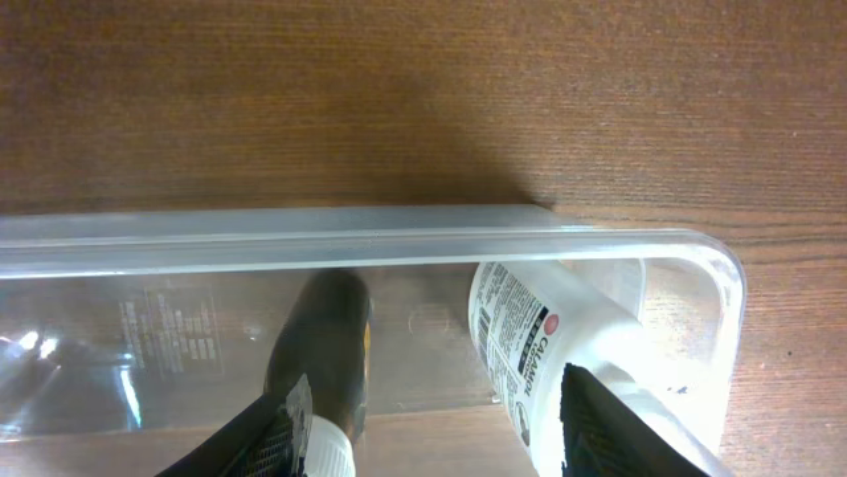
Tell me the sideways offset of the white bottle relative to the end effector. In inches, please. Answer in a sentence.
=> The lateral offset of the white bottle from the gripper fingertips is 1.5 inches to the right.
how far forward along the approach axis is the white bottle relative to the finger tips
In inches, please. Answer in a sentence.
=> Counting only the direction the gripper points, the white bottle is ahead of the jaw tips by 1.4 inches.
